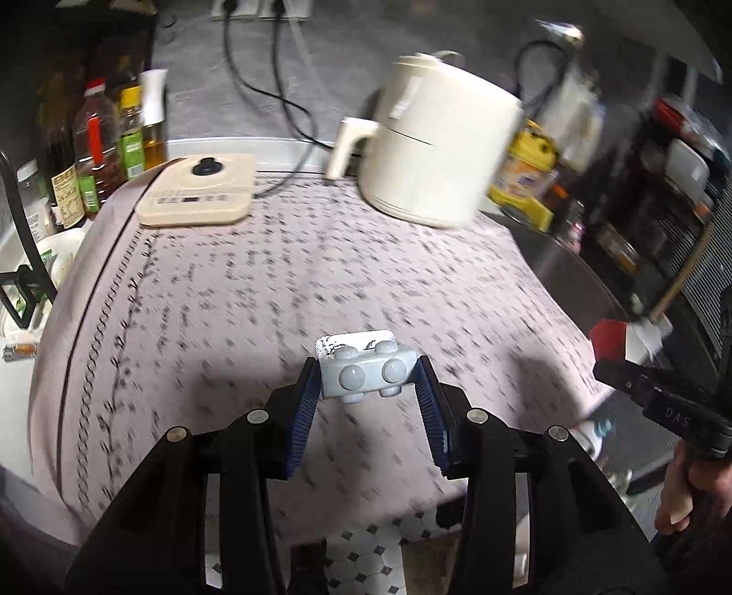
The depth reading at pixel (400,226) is 421 millimeters.
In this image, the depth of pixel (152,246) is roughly 268 millimeters.
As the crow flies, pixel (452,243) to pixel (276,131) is 394 millimeters.
